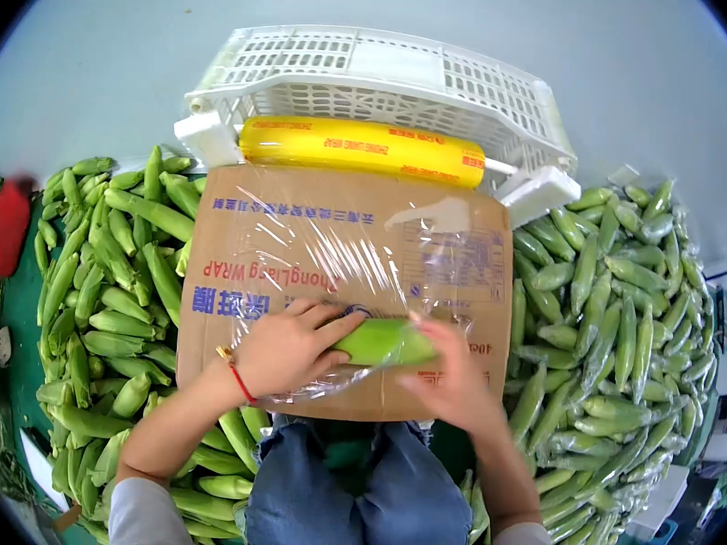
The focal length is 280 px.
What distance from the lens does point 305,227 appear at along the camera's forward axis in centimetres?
37.3

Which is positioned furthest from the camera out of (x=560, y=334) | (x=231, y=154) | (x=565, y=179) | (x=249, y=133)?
(x=560, y=334)

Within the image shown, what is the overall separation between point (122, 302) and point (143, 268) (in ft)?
0.398

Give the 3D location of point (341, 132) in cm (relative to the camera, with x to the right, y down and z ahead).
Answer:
(-3.5, -22.3, 40.6)

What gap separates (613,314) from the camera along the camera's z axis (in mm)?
487

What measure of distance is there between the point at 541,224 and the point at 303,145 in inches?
24.89

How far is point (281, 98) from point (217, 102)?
0.487ft

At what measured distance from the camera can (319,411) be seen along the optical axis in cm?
34.1

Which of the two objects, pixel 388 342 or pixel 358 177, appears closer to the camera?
pixel 388 342

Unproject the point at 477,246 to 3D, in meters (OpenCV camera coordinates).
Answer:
(0.174, -0.040, 0.402)

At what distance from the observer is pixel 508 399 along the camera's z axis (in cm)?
59.4

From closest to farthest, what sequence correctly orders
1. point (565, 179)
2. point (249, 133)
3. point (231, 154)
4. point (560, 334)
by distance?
point (565, 179), point (231, 154), point (249, 133), point (560, 334)

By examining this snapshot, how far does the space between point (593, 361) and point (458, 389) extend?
493 mm

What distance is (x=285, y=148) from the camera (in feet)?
1.341

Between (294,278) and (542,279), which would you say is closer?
(294,278)

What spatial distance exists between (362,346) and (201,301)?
220mm

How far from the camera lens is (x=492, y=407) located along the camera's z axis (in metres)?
0.258

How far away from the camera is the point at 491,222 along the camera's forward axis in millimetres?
413

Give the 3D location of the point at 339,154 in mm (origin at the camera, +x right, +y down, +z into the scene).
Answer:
(-38, -184, 412)

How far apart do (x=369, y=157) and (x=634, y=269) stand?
2.461ft

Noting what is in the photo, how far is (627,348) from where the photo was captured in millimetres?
440

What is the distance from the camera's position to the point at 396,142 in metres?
0.414
